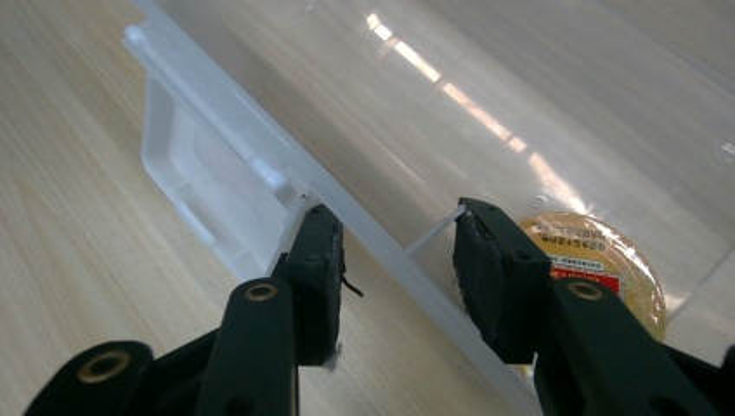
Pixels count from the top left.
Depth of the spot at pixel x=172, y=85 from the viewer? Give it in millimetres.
Roughly 91 mm.
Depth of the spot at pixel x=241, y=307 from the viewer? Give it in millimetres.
Roughly 64 mm.
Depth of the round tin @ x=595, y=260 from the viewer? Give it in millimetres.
Roughly 130 mm.
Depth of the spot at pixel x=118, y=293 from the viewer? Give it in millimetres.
Roughly 181 mm.
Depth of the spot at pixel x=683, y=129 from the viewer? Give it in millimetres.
Roughly 180 mm.
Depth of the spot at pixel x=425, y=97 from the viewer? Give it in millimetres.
Roughly 194 mm.
